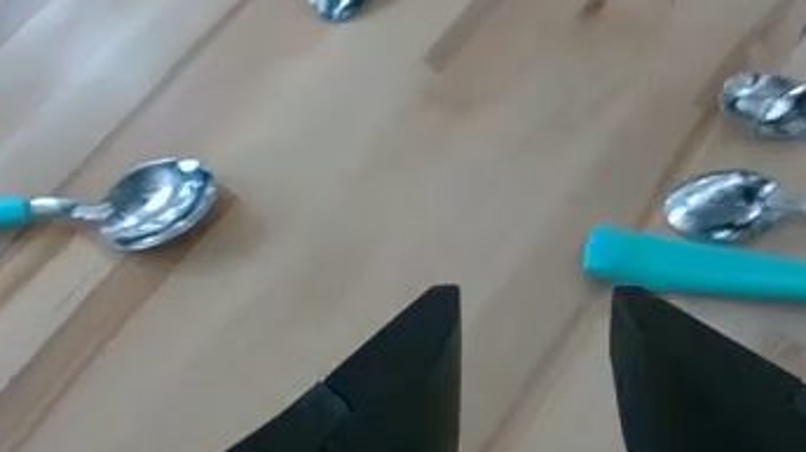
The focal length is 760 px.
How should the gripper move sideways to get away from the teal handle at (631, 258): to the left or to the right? Left.
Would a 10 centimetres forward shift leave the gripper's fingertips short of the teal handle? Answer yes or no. Yes.
